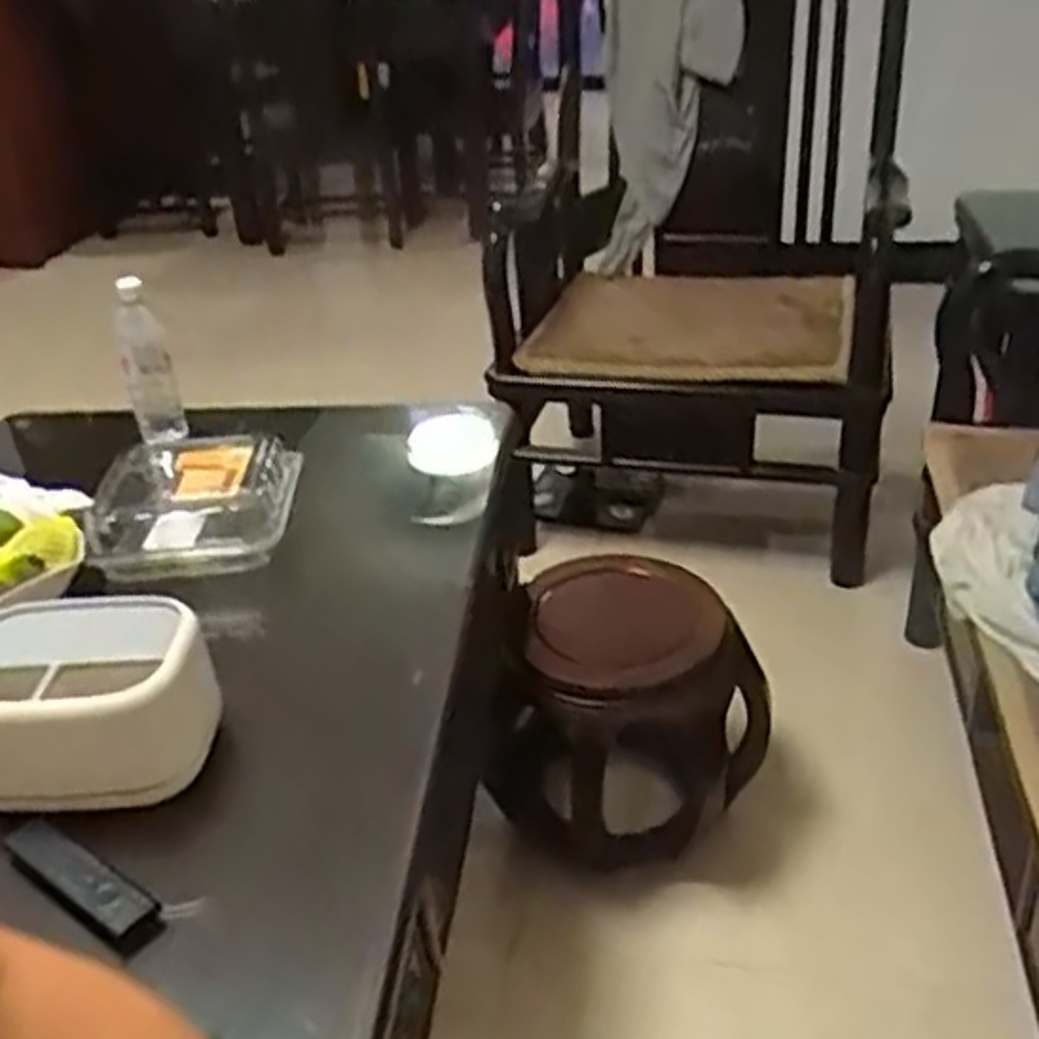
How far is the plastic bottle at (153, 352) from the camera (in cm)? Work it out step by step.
Edges: (125, 275), (166, 442)
True size ≈ 23.1 cm
Apparent size = √((166 − 125)² + (442 − 275)²) = 172 px
Focal length ≈ 1110 px
Distance from the camera = focal length × true size ÷ apparent size = 1110 × 23.1 ÷ 172 = 149.1 cm
